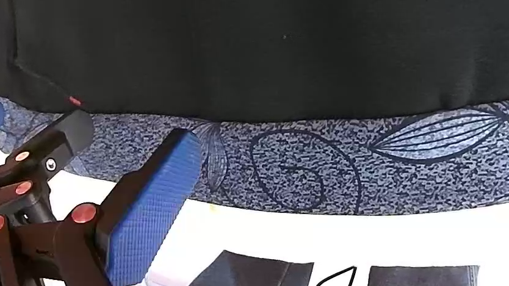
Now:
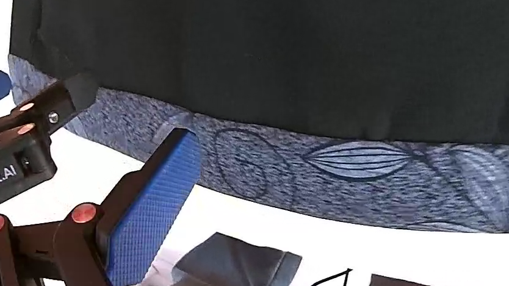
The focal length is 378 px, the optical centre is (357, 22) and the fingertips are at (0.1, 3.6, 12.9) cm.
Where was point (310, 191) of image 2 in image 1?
[380, 186]
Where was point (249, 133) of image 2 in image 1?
[296, 133]
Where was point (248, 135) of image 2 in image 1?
[296, 134]
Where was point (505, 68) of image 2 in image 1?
out of view
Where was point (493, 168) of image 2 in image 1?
out of view
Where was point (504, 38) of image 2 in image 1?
out of view
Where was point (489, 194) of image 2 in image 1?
out of view
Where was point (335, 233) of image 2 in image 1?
[413, 227]
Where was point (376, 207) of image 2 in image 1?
[460, 186]
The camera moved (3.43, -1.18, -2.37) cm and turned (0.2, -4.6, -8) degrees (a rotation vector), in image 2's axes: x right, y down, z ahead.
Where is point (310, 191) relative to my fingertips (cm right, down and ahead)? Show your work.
Match in image 1: (380, 186)
Lens distortion: large, but it has little effect on this depth
With the camera's turn undone = (380, 186) rotated by (-0.2, 4.6, 8) degrees = (387, 192)
Parallax in x = 387 − 310 = 77 px
Pixels from centre = 387 − 357 = 30 px
Depth = (focal length × move right − pixels from centre × move ahead) / parallax = (378 × 3.43 − 30 × (-2.37)) / 77 = (1296.54 − (-71.1)) / 77 = 1367.64 / 77 = 17.8 cm
Right of the camera ≈ -2.4 cm
Down from the camera ≈ 8.6 cm
From the fingertips = (right, down, depth) − fingertips = (-2.4, 8.6, 17.8) − (0.1, 3.6, 12.9) = (-2.5, 5.0, 4.9) cm
Between the fingers? no
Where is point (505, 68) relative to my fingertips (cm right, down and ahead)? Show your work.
Match in image 1: out of view, so can't triangulate
Estimated depth ≈ 13.0 cm
Right of the camera ≈ 5.4 cm
Down from the camera ≈ 1.7 cm
From the fingertips = (right, down, depth) − fingertips = (5.4, 1.7, 13.0) − (0.1, 3.6, 12.9) = (5.3, -1.9, 0.1) cm
Between the fingers? no
